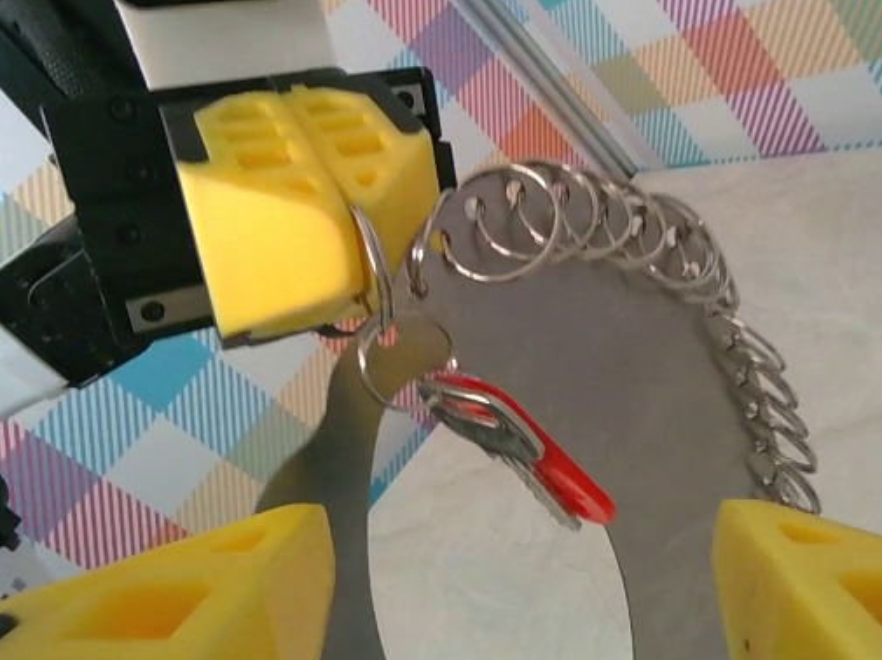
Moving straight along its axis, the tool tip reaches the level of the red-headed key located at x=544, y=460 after 0.037 meters.
